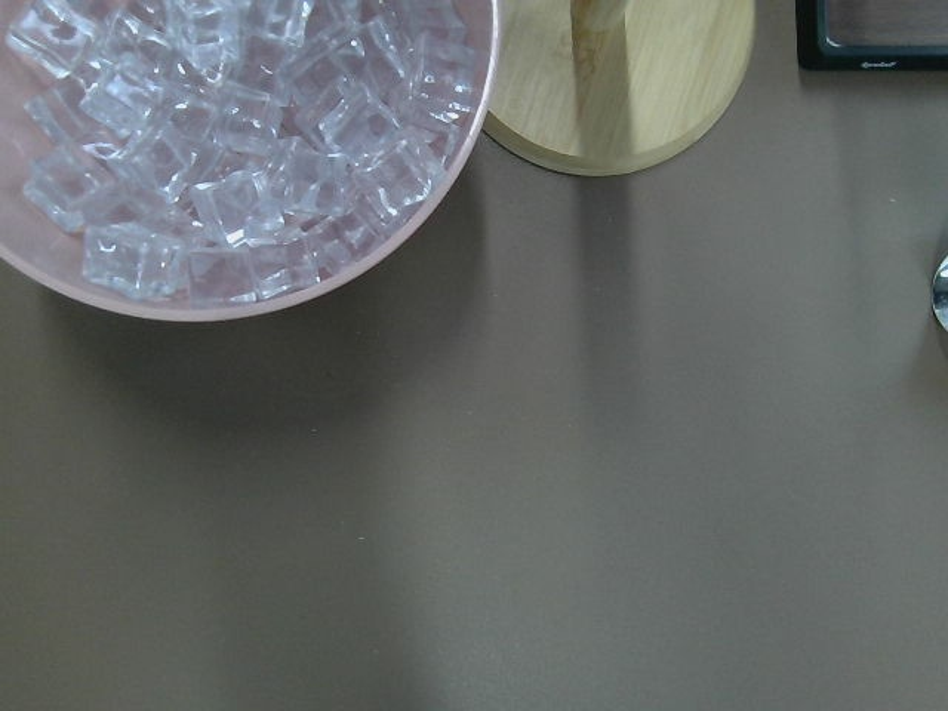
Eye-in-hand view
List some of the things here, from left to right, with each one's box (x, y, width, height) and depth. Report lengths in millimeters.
1. pink bowl: [0, 0, 499, 321], 232 mm
2. clear ice cube: [6, 0, 92, 79], 264 mm
3. clear ice cube: [24, 147, 90, 86], 255 mm
4. clear ice cube: [80, 62, 83, 76], 268 mm
5. clear ice cube: [83, 224, 102, 77], 241 mm
6. clear ice cube: [110, 123, 108, 80], 269 mm
7. clear ice cube: [187, 247, 71, 61], 249 mm
8. clear ice cube: [188, 172, 96, 75], 257 mm
9. clear ice cube: [218, 84, 65, 72], 277 mm
10. clear ice cube: [249, 230, 69, 69], 254 mm
11. clear ice cube: [268, 138, 83, 78], 259 mm
12. clear ice cube: [318, 84, 83, 76], 259 mm
13. clear ice cube: [358, 136, 86, 88], 247 mm
14. clear ice cube: [409, 33, 68, 97], 251 mm
15. round wooden stand: [484, 0, 270, 176], 316 mm

